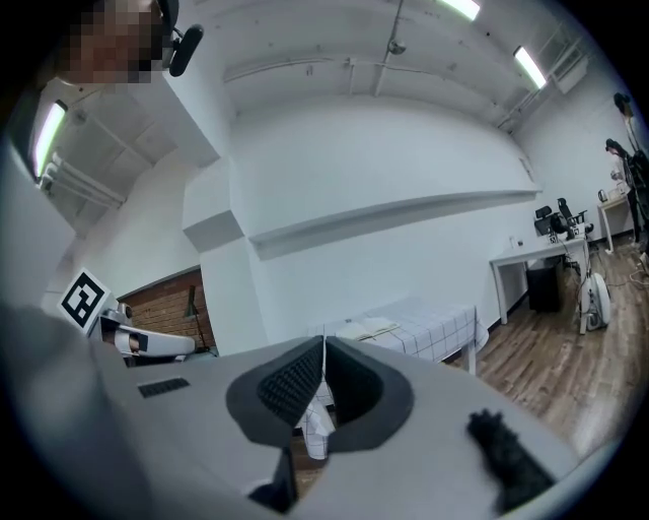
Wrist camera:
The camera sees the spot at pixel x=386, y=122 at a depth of 46.1 in.
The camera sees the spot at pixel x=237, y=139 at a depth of 44.7 in.
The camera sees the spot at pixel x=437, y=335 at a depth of 18.9 in.
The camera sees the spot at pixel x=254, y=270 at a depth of 37.0 in.
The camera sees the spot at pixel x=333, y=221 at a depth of 44.9 in.
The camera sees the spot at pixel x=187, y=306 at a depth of 36.7 in.
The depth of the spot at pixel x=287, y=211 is 39.7 in.
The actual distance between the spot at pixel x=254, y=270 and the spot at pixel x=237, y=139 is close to 51.4 in.
